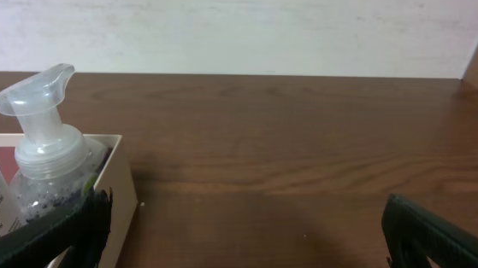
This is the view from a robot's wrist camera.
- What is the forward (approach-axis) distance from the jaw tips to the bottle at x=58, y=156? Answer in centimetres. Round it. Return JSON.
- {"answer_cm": 8}
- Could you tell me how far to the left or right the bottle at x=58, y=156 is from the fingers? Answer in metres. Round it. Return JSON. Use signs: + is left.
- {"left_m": 0.12}
